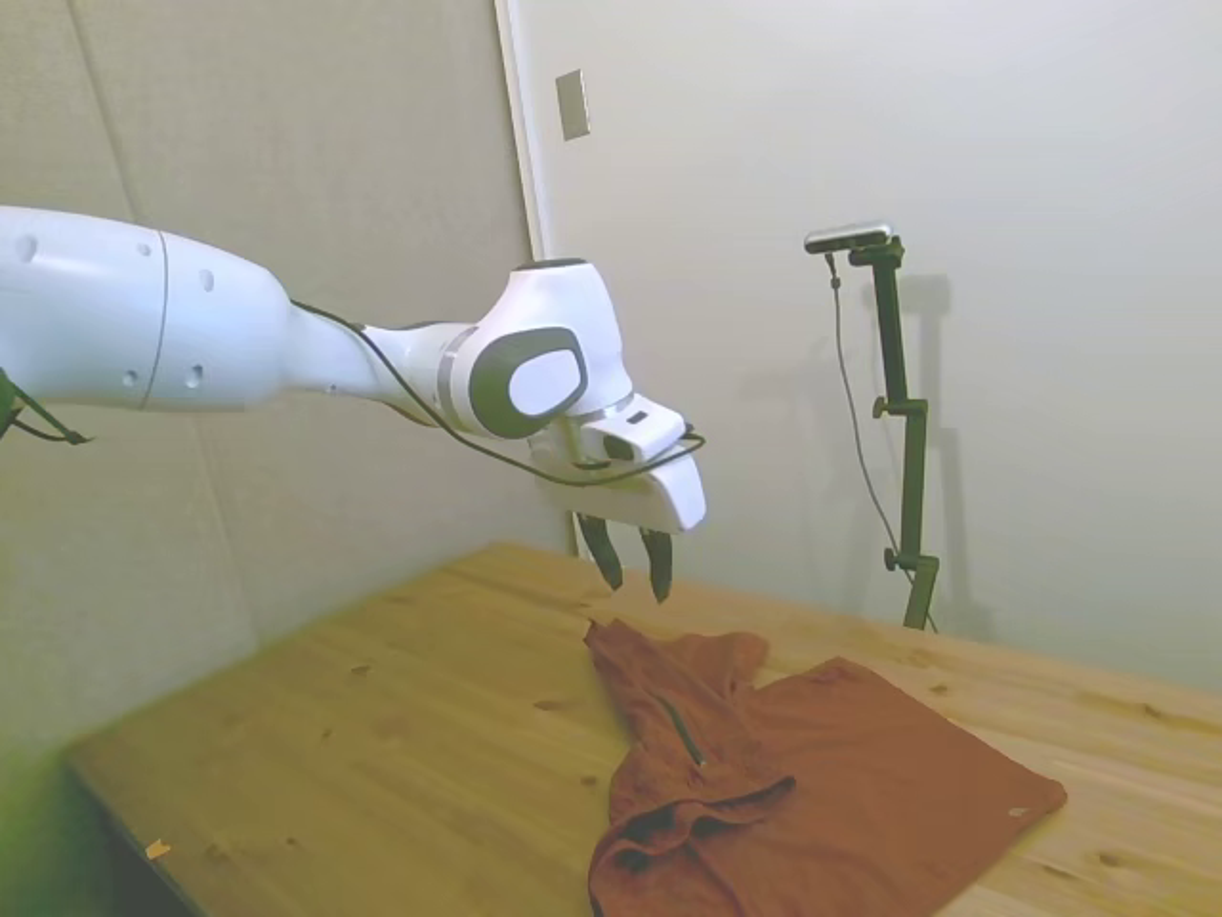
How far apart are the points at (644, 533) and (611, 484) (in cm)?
5.7
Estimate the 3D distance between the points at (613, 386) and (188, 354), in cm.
33.4
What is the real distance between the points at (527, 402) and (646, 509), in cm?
16.5
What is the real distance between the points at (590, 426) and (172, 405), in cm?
31.9
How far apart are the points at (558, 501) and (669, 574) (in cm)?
13.3
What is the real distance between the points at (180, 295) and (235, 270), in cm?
3.9
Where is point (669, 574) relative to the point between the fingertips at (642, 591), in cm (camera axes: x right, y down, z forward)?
2.5, -2.3, -3.6
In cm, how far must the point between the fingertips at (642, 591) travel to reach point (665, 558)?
6.7
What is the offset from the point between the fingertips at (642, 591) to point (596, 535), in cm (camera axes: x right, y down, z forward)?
-4.7, -5.8, -1.1
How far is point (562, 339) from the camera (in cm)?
60.4
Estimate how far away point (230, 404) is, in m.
0.480
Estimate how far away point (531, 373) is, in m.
0.589
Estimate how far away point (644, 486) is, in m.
0.683
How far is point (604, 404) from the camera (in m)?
0.660
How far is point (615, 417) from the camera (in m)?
0.667
